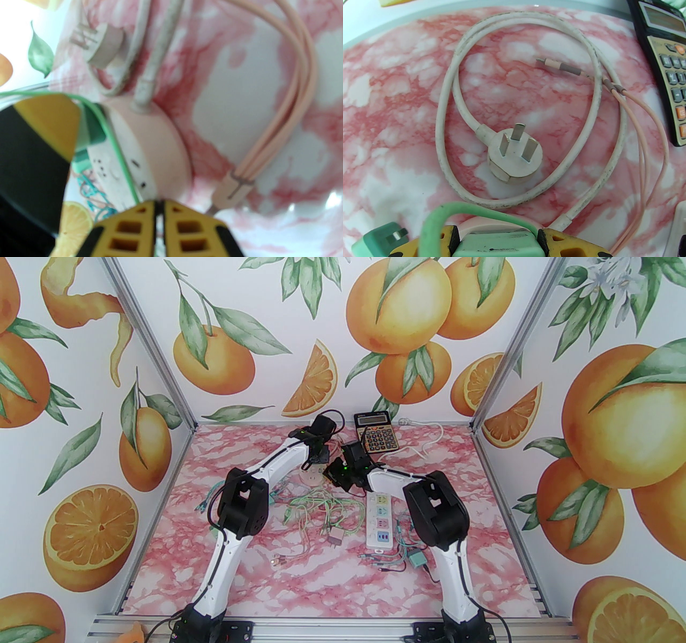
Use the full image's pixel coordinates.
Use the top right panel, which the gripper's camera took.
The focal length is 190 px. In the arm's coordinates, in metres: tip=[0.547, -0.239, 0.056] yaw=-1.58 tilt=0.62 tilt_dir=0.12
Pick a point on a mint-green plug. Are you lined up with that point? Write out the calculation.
Mint-green plug: at (496, 252)
Where the gripper would land if lowered vertically: (495, 211)
Offset right in the picture: about 0.006 m
Offset up in the picture: about 0.001 m
Picture right, in the arm's axes = (cos(yaw), sin(yaw)) = (cos(-1.58), sin(-1.58)) = (-0.009, -1.000)
Picture up, in the arm's axes = (-sin(yaw), cos(yaw)) = (1.000, -0.009)
Move = offset right * picture right + offset up * picture up = 0.006 * (-0.009, -1.000) + 0.001 * (1.000, -0.009) = (0.001, -0.006) m
Target = tip + move = (0.547, -0.239) + (0.001, -0.006) = (0.548, -0.245) m
Length of the move = sqrt(0.001^2 + (-0.006)^2) = 0.006 m
Lined up (within 0.02 m)? 0.006 < 0.02, so yes
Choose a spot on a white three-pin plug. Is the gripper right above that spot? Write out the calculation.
White three-pin plug: at (515, 156)
Where the gripper would land if lowered vertically: (495, 211)
Offset right in the picture: about 0.016 m
Offset up in the picture: about 0.040 m
Picture right, in the arm's axes = (cos(yaw), sin(yaw)) = (cos(-1.58), sin(-1.58)) = (-0.009, -1.000)
Picture up, in the arm's axes = (-sin(yaw), cos(yaw)) = (1.000, -0.009)
Move = offset right * picture right + offset up * picture up = 0.016 * (-0.009, -1.000) + 0.040 * (1.000, -0.009) = (0.040, -0.016) m
Target = tip + move = (0.547, -0.239) + (0.040, -0.016) = (0.587, -0.255) m
Length of the move = sqrt(0.040^2 + (-0.016)^2) = 0.043 m
Lined up (within 0.02 m)? 0.043 >= 0.02, so no
